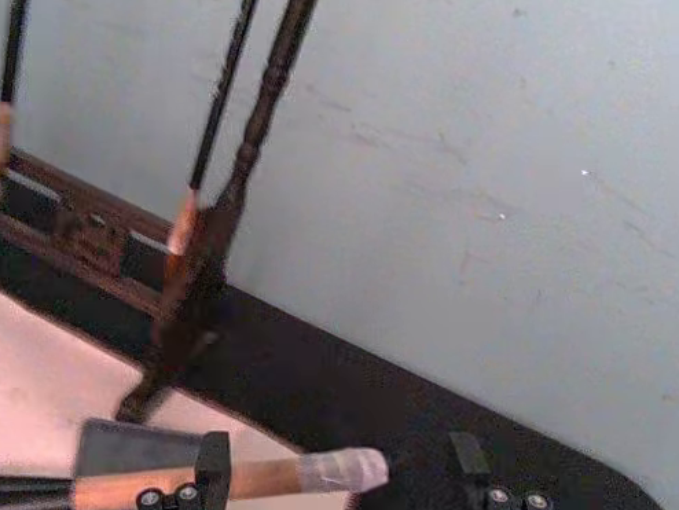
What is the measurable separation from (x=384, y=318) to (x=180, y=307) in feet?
0.722

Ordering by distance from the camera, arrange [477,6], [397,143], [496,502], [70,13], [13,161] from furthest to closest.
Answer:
[70,13] > [397,143] > [477,6] > [13,161] > [496,502]

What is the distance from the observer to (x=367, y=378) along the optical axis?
0.436 metres

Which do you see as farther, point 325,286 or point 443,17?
point 325,286

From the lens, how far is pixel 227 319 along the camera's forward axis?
438 mm

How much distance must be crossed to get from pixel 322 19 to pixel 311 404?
11.09 inches

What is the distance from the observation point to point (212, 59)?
0.434m

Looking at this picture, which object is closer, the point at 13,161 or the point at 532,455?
the point at 13,161

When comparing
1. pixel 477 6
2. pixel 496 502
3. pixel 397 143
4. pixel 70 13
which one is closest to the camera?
pixel 496 502

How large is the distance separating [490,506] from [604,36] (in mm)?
338

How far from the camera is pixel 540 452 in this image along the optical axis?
0.433 metres

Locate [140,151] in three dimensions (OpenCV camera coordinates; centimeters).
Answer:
(-17.6, -9.1, 47.4)

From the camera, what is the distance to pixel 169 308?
287 mm

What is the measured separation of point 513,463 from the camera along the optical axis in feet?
1.335

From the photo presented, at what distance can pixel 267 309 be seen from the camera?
0.473m

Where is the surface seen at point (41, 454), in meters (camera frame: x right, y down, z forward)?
(-0.151, 0.101, 0.263)

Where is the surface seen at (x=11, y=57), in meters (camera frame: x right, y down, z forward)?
(-0.174, -0.105, 0.281)

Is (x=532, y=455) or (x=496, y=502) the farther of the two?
(x=532, y=455)

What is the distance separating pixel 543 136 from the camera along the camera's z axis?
15.57 inches

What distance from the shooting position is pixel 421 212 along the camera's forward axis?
43.4cm

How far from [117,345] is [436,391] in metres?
0.259

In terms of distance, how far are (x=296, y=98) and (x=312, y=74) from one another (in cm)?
2.2

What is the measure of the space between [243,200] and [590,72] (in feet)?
0.834
